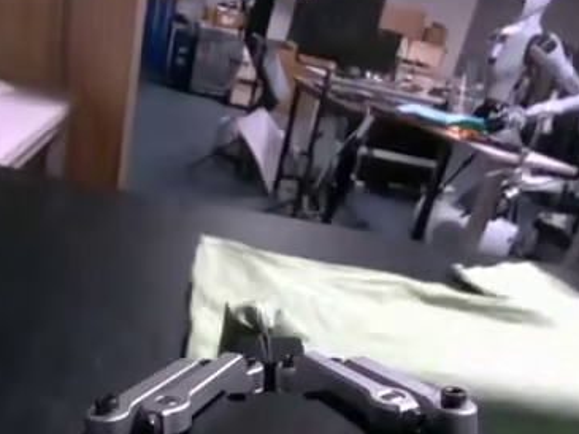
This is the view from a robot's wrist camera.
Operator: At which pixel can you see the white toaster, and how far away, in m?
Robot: I can't tell, because I don't see any white toaster.
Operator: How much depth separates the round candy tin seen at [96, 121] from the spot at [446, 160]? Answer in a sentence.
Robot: The camera can't see the round candy tin from here.
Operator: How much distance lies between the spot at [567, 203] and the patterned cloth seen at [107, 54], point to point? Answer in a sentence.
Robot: I don't see the patterned cloth anywhere in the frame.
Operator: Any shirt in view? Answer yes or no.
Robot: yes
